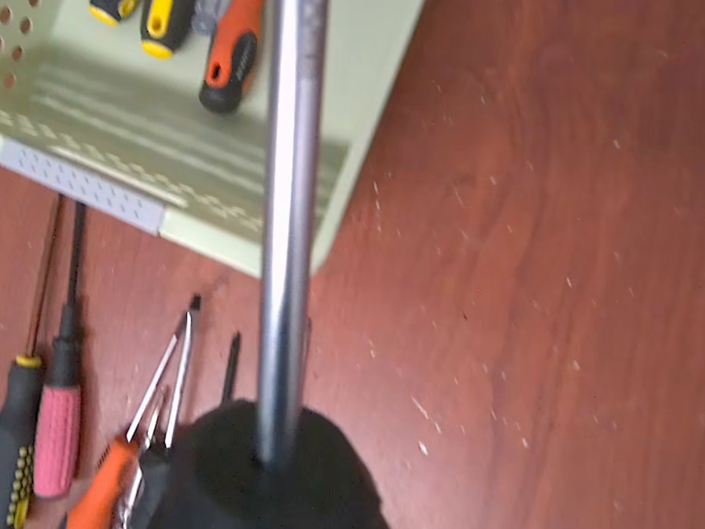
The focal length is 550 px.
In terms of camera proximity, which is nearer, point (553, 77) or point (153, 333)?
point (553, 77)

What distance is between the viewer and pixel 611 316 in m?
0.282

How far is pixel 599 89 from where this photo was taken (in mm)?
276

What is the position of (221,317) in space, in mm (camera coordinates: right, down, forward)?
(-72, 26, 294)

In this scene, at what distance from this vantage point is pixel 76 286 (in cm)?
29.6

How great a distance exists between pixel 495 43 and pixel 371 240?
0.357 ft

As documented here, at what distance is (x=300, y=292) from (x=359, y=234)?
0.722ft

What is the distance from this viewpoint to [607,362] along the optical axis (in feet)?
0.930

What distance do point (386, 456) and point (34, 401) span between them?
19.2 cm

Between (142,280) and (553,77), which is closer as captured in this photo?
(553,77)

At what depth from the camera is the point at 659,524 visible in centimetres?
28.7

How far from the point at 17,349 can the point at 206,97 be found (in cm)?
17.9

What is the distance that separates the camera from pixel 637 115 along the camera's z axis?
0.905 feet

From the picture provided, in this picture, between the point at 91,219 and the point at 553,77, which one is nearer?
the point at 553,77

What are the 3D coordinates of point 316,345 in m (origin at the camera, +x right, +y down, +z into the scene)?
(-0.021, 0.038, 0.291)

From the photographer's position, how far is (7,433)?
28.6 cm

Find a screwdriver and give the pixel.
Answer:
(298, 68)

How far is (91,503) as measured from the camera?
289 mm
